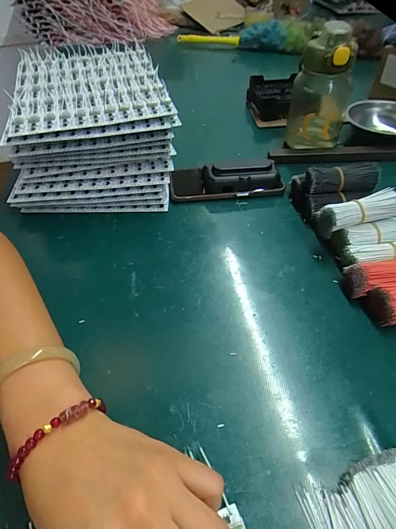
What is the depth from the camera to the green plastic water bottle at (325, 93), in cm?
51.5
